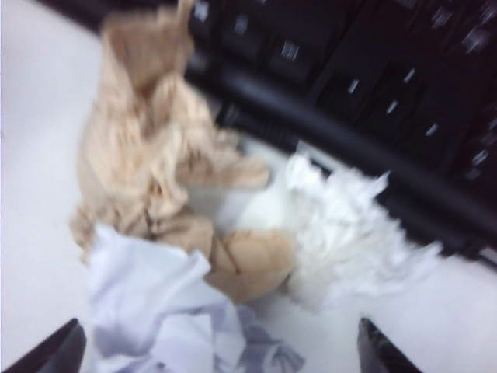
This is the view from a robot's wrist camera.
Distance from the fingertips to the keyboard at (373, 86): 12 cm.
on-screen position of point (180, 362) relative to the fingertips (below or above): Below.
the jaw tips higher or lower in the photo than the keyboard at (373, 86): Lower.
